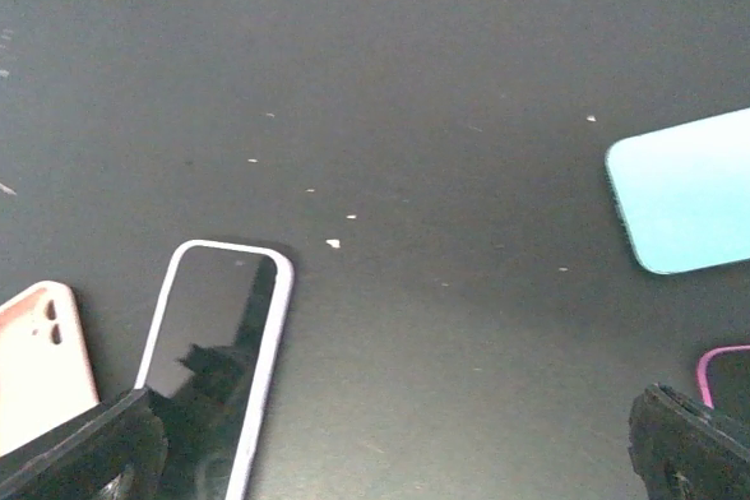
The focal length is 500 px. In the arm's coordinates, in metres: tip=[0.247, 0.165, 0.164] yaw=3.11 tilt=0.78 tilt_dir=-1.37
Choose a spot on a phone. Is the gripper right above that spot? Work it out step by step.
Phone: at (214, 385)
Where the gripper would land: (467, 402)
Offset right in the image ≈ -0.133 m
Offset up in the image ≈ 0.008 m
Image right, in the arm's axes = (cos(yaw), sin(yaw)) = (cos(3.11), sin(3.11)) = (-1.000, 0.032)
Image up, in the arm's axes = (-sin(yaw), cos(yaw)) = (-0.032, -1.000)
Move = offset right × image right + offset up × image up = -0.133 × (-1.000, 0.032) + 0.008 × (-0.032, -1.000) = (0.133, -0.012) m
Target = tip + move = (0.247, 0.165) + (0.133, -0.012) = (0.380, 0.153) m
Distance to move = √(0.133² + (-0.012)²) = 0.134 m
Lined up (within 0.02 m)? 0.134 ≥ 0.02, so no
